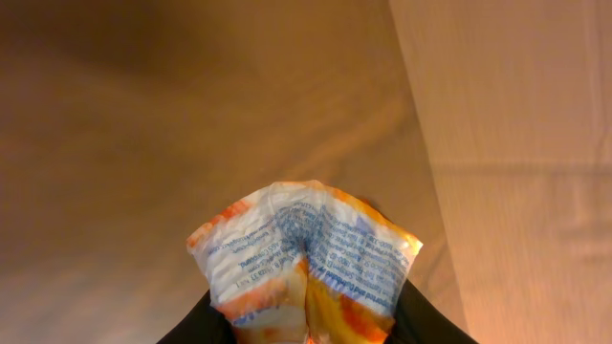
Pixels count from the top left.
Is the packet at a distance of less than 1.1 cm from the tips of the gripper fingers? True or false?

False

